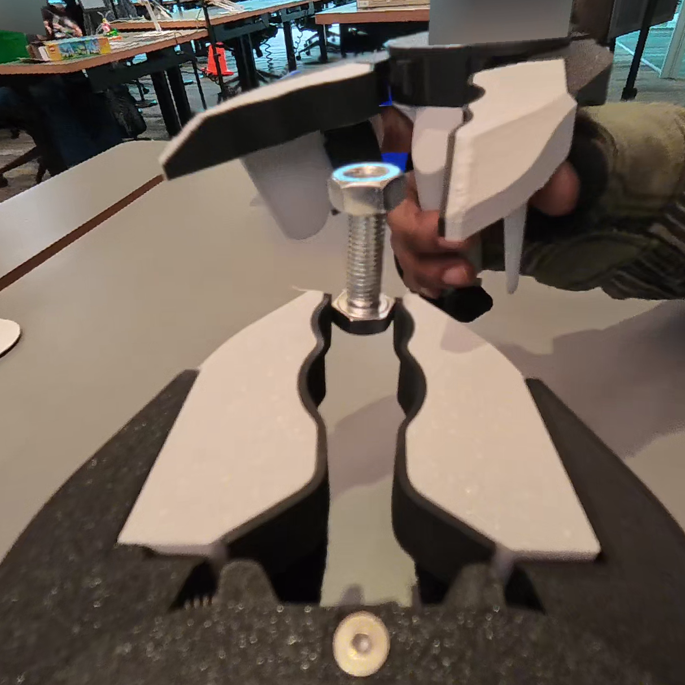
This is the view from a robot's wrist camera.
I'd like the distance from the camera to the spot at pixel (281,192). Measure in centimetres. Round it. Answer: 18 cm
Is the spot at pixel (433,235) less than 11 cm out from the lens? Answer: No
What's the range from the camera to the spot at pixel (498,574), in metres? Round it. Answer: 0.06 m
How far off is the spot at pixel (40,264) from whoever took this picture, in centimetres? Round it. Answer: 46 cm
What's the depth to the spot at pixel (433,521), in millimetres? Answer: 69 mm
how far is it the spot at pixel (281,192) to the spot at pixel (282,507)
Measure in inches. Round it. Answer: 6 in
